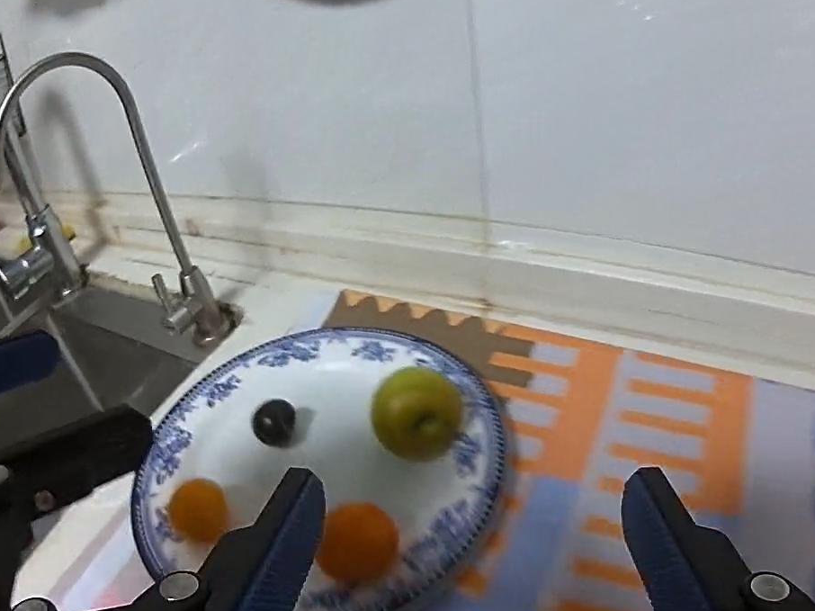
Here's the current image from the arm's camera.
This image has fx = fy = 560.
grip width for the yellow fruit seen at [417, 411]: 5 cm
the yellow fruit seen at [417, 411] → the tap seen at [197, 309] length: 24 cm
